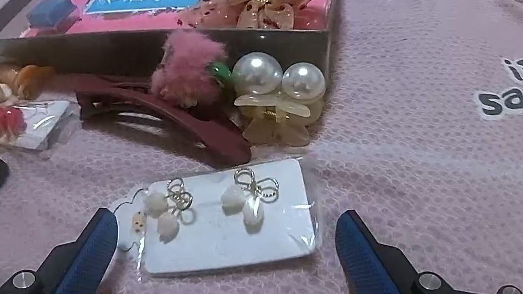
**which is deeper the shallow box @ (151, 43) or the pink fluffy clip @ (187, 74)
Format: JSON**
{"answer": "shallow box"}

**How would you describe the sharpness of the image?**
Somewhat soft and grainy

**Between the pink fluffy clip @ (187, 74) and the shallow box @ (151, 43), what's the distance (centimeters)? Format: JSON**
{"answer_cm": 4.3}

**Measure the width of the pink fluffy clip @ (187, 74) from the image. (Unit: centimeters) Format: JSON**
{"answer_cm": 2.7}

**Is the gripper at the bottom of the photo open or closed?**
It is open.

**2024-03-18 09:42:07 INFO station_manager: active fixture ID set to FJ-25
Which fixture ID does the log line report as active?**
The active fixture ID is FJ-25.

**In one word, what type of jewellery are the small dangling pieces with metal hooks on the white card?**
Earrings

